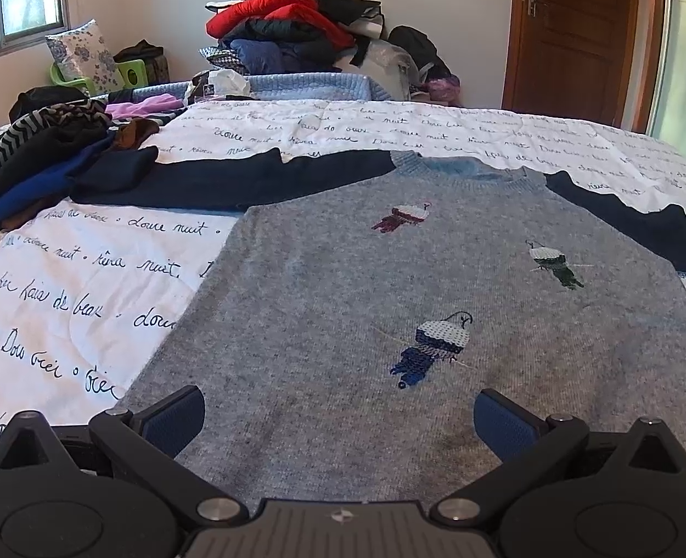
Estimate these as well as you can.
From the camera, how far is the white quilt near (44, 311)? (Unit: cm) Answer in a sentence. Its depth is about 28.7 centimetres.
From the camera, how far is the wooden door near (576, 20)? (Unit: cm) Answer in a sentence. Its depth is about 191.8 centimetres.
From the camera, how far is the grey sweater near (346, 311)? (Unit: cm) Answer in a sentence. Its depth is about 28.7 centimetres.
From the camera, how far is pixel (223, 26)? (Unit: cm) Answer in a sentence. Its depth is about 174.8 centimetres.
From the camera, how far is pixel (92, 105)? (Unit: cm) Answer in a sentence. Its depth is about 57.2 centimetres.
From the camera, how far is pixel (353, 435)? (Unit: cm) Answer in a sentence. Its depth is about 20.5 centimetres.
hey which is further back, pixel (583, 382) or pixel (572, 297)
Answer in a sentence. Pixel (572, 297) sits farther back.
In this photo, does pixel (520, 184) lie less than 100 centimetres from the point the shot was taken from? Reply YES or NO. YES.
